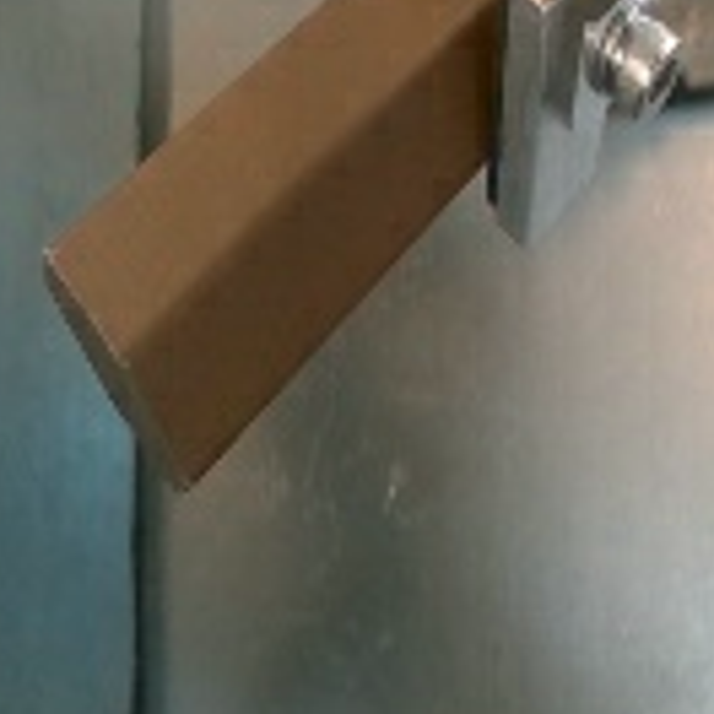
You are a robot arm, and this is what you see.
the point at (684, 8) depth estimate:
233 mm
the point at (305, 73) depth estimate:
124 mm
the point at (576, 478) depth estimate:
187 mm
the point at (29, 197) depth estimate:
189 mm
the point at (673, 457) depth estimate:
188 mm
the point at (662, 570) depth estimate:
178 mm
